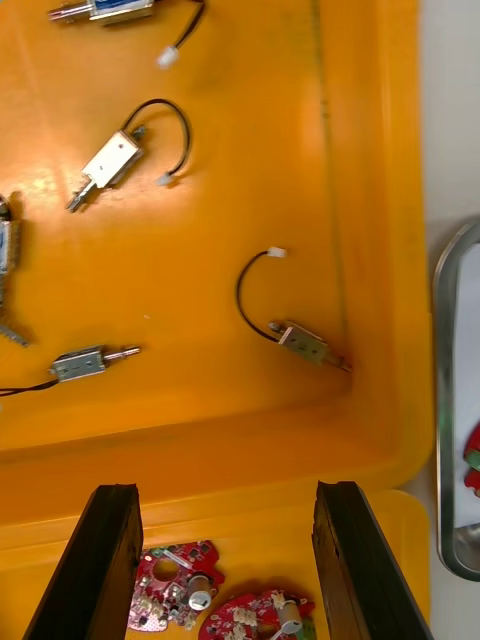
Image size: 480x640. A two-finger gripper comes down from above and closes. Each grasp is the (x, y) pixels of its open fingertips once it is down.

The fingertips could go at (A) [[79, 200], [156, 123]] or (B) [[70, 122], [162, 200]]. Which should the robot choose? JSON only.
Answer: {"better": "A", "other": "blocked"}

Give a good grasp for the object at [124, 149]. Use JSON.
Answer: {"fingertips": [[91, 136], [141, 188]]}

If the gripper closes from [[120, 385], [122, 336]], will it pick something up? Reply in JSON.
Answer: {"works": false, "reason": "slips"}

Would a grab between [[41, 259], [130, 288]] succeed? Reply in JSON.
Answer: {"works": false, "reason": "misses"}

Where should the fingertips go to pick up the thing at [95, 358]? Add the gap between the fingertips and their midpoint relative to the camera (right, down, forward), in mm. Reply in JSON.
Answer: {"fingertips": [[72, 333], [92, 386]], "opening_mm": 36, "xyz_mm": [-92, 31, 245]}

